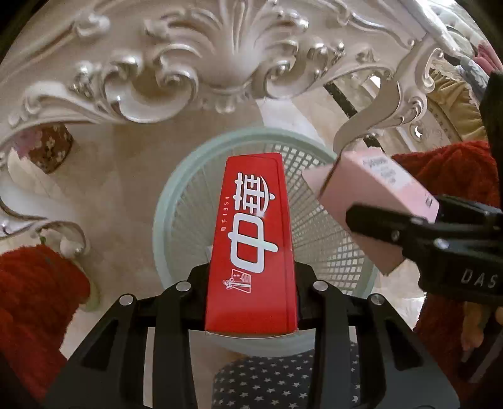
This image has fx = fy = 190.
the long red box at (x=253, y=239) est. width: 3.3 centimetres
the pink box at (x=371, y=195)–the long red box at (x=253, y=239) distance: 7.3 centimetres
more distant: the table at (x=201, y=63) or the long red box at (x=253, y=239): the table
